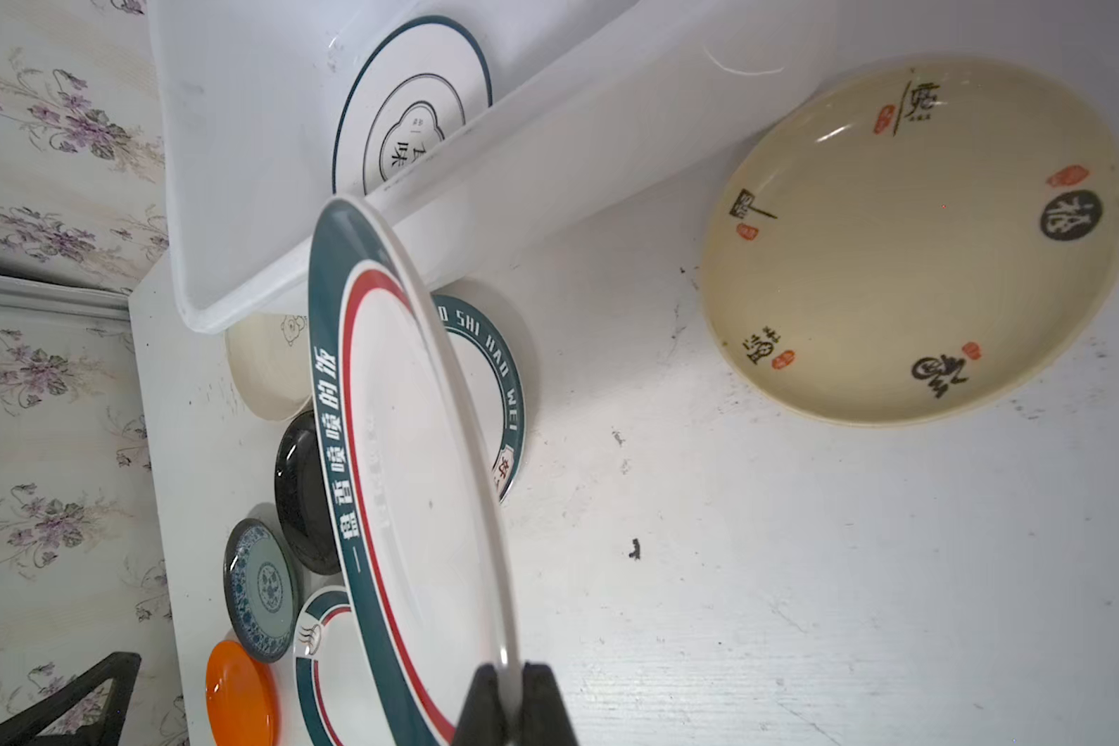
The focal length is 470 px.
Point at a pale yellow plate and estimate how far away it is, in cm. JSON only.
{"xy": [912, 241], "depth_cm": 21.9}
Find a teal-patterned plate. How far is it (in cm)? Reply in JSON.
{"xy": [262, 588], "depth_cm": 55.2}
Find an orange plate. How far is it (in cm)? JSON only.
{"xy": [241, 709], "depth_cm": 57.1}
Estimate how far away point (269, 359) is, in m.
0.535
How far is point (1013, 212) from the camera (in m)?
0.198
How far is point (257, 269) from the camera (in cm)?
36.9
